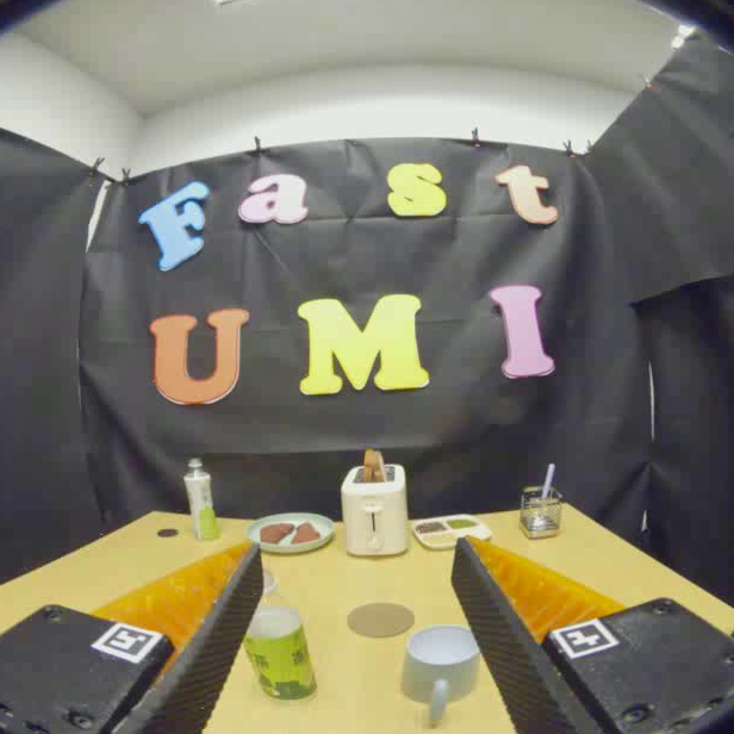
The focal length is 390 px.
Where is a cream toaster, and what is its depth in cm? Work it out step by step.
Position in the image: (374, 511)
Endpoints: (342, 513), (406, 508)
Size in the image = sqrt((406 - 342)^2 + (513 - 508)^2) = 64 px
Real size ≈ 11.9 cm
Depth = focal length * real size / size in the image = 390 * 11.9 / 64 = 72.5 cm
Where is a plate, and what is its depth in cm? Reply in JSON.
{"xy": [290, 534], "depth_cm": 77.2}
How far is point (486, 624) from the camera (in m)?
0.094
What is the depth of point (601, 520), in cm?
90.4
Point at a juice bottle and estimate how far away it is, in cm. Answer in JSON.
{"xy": [278, 648], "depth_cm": 25.7}
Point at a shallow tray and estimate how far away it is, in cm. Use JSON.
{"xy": [451, 532], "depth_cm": 73.8}
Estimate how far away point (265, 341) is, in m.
1.032
